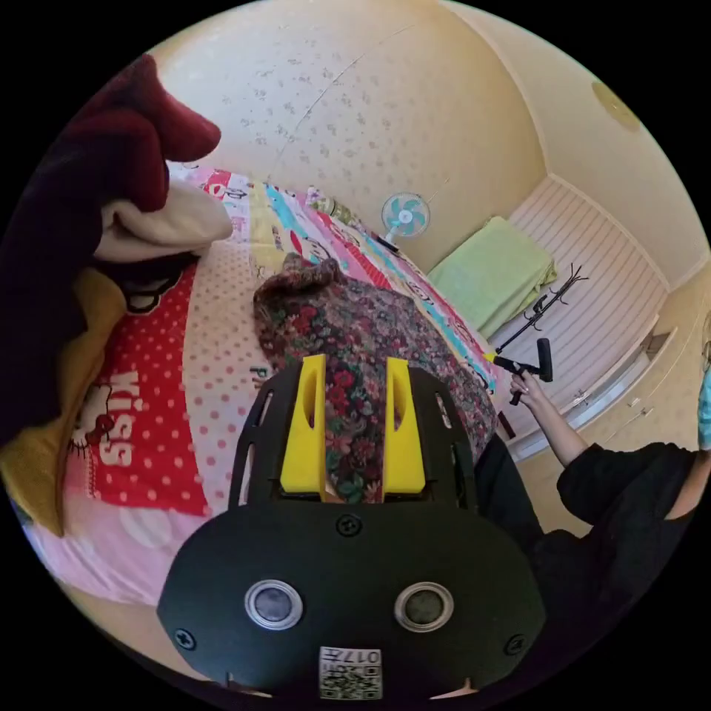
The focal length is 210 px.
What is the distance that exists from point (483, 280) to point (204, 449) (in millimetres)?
2631

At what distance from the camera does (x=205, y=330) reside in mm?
235

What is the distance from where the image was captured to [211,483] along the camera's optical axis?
5.66 inches

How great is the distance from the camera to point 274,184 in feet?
3.37

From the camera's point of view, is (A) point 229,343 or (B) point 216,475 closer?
(B) point 216,475

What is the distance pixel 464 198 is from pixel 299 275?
2.31 metres

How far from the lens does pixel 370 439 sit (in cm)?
26.3

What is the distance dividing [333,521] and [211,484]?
6.82 inches

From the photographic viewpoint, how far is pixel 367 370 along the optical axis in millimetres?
333

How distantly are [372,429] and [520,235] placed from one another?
2.80 m

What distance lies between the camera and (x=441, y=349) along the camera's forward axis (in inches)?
24.46

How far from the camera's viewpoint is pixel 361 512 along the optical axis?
1.98 inches

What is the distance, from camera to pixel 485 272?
199.7 cm

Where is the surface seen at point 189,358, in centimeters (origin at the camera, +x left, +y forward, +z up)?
(20.4, 20.0, 0.6)

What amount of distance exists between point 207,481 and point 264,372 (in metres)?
0.15

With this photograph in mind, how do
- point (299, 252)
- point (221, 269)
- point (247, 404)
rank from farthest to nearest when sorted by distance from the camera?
point (299, 252) → point (221, 269) → point (247, 404)

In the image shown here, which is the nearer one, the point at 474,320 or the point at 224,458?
the point at 224,458

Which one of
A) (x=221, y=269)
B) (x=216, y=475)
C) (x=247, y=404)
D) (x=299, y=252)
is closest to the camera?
(x=216, y=475)

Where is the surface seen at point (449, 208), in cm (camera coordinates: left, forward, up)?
(-92.3, 167.9, 159.4)

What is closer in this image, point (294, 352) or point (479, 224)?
point (294, 352)

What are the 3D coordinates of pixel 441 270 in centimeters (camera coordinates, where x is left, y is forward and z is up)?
(-100.7, 231.7, 114.8)

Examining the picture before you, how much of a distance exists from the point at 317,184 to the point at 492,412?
1.71 metres

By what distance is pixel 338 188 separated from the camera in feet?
4.04
